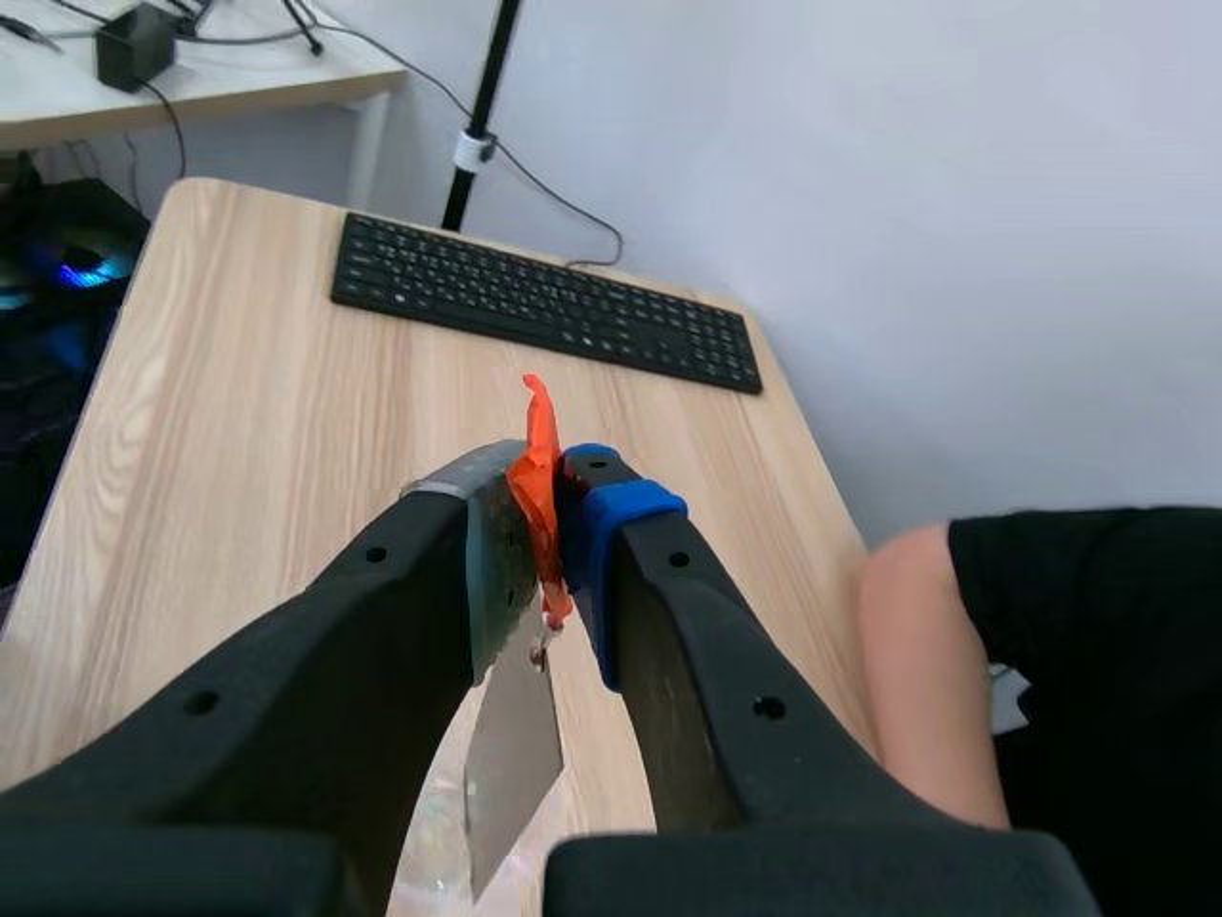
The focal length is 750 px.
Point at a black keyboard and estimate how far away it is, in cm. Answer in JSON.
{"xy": [405, 272], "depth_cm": 64.8}
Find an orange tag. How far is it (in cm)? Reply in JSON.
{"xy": [531, 472], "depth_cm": 11.6}
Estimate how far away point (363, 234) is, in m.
0.656
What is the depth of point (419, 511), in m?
0.099
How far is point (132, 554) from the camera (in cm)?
41.1
